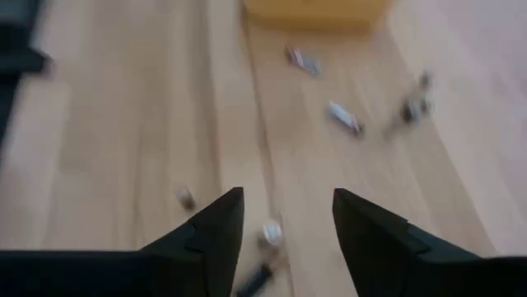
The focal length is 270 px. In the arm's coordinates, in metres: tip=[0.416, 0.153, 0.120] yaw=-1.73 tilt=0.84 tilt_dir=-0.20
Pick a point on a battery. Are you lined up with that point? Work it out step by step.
Battery: at (271, 233)
Spot straight below the gripper: (273, 241)
Error right in the image ≈ -0.002 m
Error up in the image ≈ 0.006 m
Image right, in the arm's axes = (cos(yaw), sin(yaw)) = (cos(-1.73), sin(-1.73)) = (-0.159, -0.987)
Image up, in the arm's axes = (-sin(yaw), cos(yaw)) = (0.987, -0.159)
Move = error right × image right + error up × image up = -0.002 × (-0.159, -0.987) + 0.006 × (0.987, -0.159) = (0.006, 0.001) m
Target = tip + move = (0.416, 0.153) + (0.006, 0.001) = (0.422, 0.154) m
Distance to move = √(0.006² + 0.001²) = 0.006 m
Lined up (within 0.02 m)? 0.006 < 0.02, so yes
